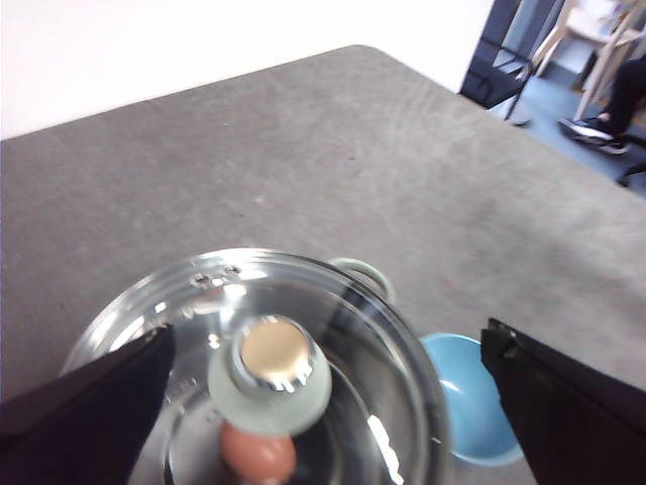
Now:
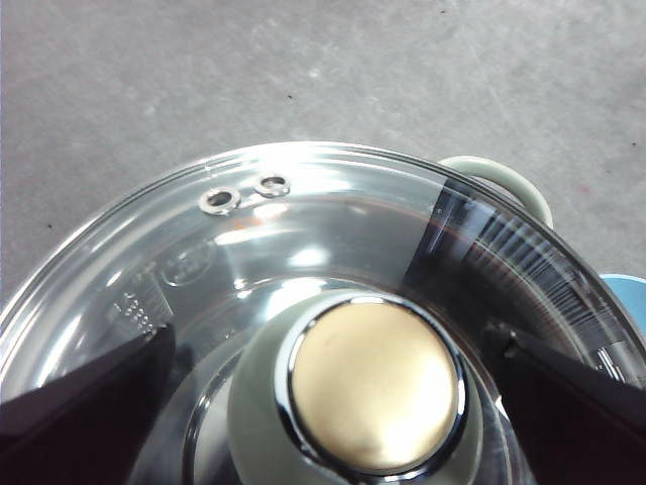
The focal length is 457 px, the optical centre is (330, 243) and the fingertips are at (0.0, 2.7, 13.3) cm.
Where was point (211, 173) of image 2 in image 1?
[195, 266]
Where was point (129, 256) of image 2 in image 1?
[149, 312]
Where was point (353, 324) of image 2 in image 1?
[268, 331]
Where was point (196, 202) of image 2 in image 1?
[188, 281]
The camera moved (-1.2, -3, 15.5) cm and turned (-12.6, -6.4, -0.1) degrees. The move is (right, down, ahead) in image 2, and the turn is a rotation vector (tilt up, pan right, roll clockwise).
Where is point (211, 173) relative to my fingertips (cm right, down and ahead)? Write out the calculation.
In image 1: (195, 266)
Lens distortion: small
With the camera's turn undone = (195, 266) rotated by (12.6, 6.4, 0.1) degrees = (248, 165)
Disparity in x = 248 − 211 = 37 px
Pixels from centre = 248 − 330 = -82 px
Depth = (focal length × move right − pixels from centre × move ahead) / disparity = (457 × (-1.2) − (-82) × 15.5) / 37 = (-548.4 − (-1271)) / 37 = 722.6 / 37 = 19.5 cm
Right of the camera = (x − centre x) × depth / focal length = (211 − 330) × 19.5 / 457 = -5.1 cm
Down from the camera = (y − centre y) × depth / focal length = (173 − 243) × 19.5 / 457 = -3.0 cm
Offset = (right, down, depth) − fingertips = (-5.1, -3.0, 19.5) − (0.0, 2.7, 13.3) = (-5.1, -5.7, 6.2) cm
Between the fingers? no
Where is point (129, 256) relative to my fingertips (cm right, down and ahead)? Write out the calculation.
In image 1: (149, 312)
Lens distortion: small
With the camera's turn undone = (149, 312) rotated by (12.6, 6.4, 0.1) degrees = (207, 210)
Disparity in x = 207 − 129 = 78 px
Pixels from centre = 207 − 330 = -123 px
Depth = (focal length × move right − pixels from centre × move ahead) / disparity = (457 × (-1.2) − (-123) × 15.5) / 78 = (-548.4 − (-1906.5)) / 78 = 1358.1 / 78 = 17.4 cm
Right of the camera = (x − centre x) × depth / focal length = (129 − 330) × 17.4 / 457 = -7.7 cm
Down from the camera = (y − centre y) × depth / focal length = (256 − 243) × 17.4 / 457 = 0.5 cm
Offset = (right, down, depth) − fingertips = (-7.7, 0.5, 17.4) − (0.0, 2.7, 13.3) = (-7.7, -2.2, 4.1) cm
Between the fingers? no
